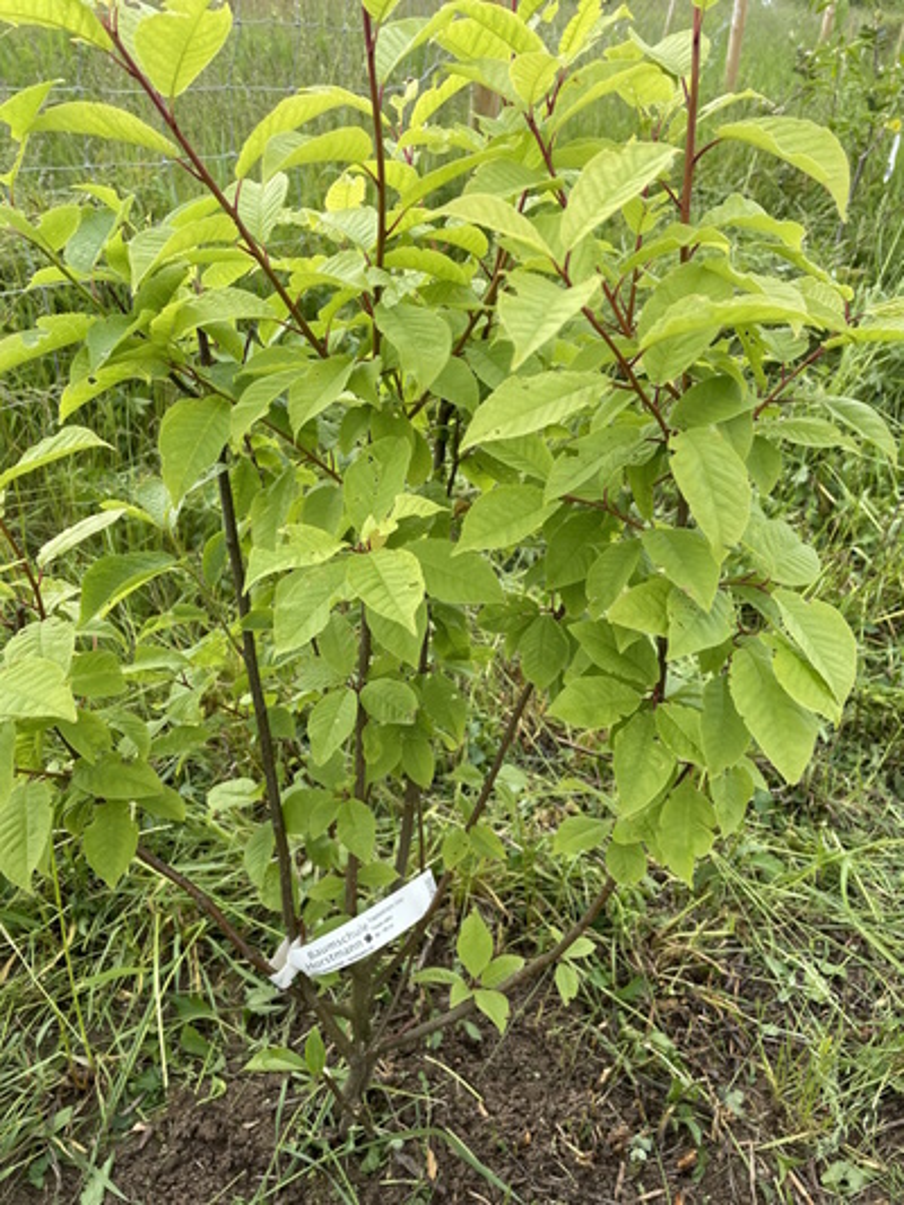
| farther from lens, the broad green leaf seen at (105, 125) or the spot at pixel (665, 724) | the spot at pixel (665, 724) |
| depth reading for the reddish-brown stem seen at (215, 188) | 81 centimetres |
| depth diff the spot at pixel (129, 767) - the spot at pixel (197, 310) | 18 centimetres |
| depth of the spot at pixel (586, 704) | 98 centimetres |
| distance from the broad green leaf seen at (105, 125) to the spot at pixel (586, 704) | 46 centimetres |
